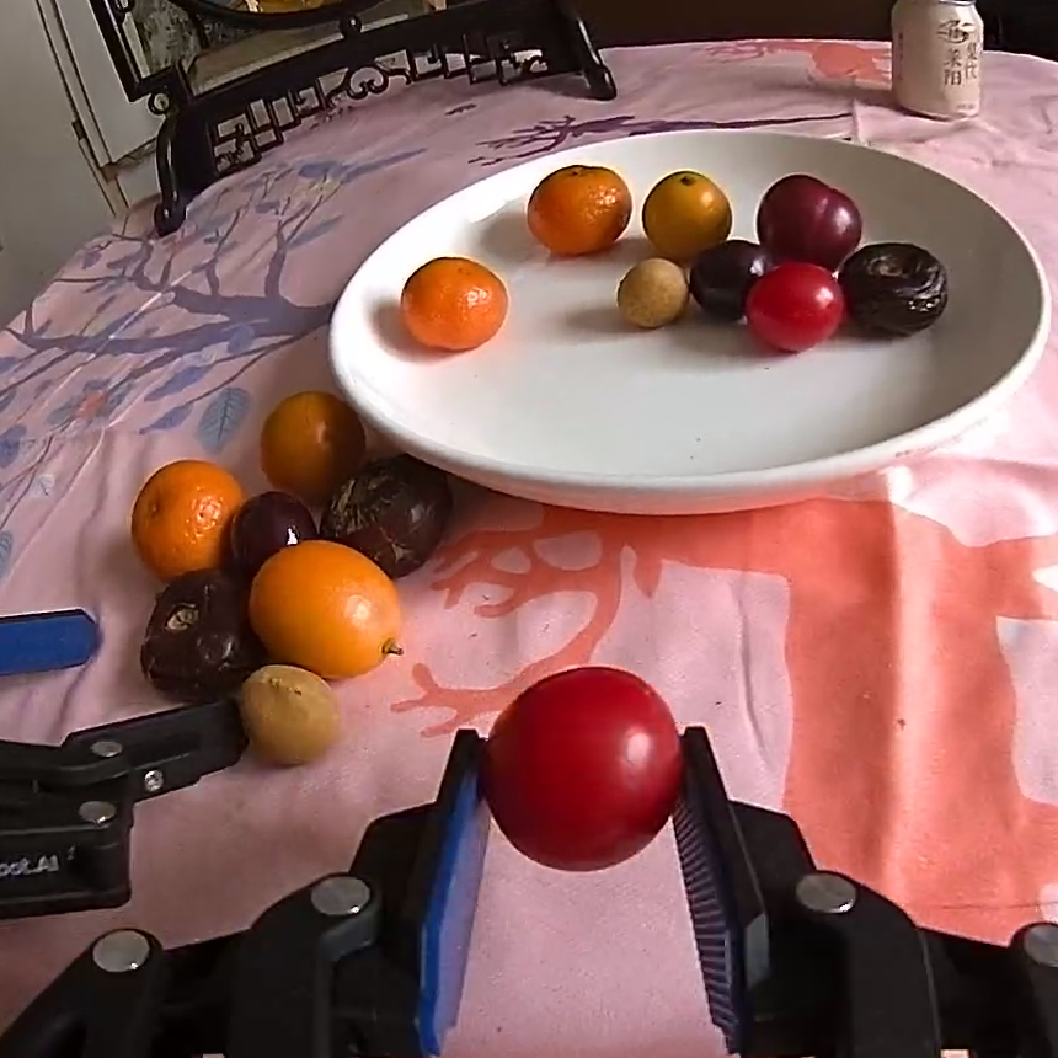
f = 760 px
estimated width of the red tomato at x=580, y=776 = 0.03 m
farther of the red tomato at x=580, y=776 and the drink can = the drink can
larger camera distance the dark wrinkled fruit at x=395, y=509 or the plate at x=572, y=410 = the plate
